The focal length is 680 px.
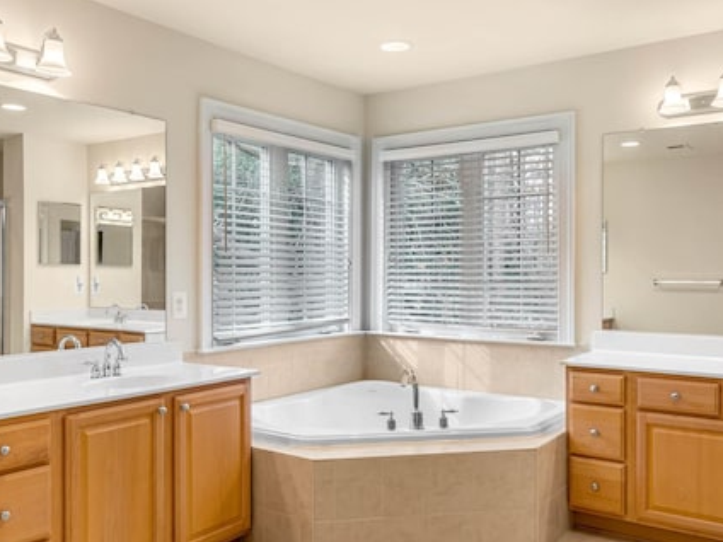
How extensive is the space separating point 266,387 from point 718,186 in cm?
265

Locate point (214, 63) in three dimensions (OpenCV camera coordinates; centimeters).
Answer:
(-79, -110, 364)

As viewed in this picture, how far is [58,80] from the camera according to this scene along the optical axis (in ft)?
9.57

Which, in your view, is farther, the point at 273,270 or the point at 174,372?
the point at 273,270

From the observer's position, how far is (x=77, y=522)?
2391 millimetres

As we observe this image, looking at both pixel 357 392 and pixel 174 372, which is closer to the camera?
pixel 174 372

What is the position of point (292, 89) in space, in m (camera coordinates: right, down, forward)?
(-0.42, -1.10, 4.13)

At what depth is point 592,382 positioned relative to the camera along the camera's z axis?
3.27 metres

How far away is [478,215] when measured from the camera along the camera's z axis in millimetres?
4264

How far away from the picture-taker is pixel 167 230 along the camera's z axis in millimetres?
3386

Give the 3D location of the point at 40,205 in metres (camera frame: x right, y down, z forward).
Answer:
(-1.34, -0.27, 2.84)

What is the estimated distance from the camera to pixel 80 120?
9.84 feet

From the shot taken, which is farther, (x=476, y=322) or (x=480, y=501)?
(x=476, y=322)

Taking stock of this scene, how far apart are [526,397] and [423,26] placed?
6.98 ft

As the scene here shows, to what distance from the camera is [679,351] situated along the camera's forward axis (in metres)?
3.52

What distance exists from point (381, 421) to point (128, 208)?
1948 mm

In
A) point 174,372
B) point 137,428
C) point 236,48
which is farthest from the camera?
point 236,48

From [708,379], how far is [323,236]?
2386mm

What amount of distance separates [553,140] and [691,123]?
2.36 ft

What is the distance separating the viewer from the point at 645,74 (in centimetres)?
364

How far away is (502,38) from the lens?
3.54 metres

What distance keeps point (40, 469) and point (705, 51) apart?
354cm

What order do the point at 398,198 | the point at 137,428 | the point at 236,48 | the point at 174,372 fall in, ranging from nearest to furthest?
the point at 137,428, the point at 174,372, the point at 236,48, the point at 398,198
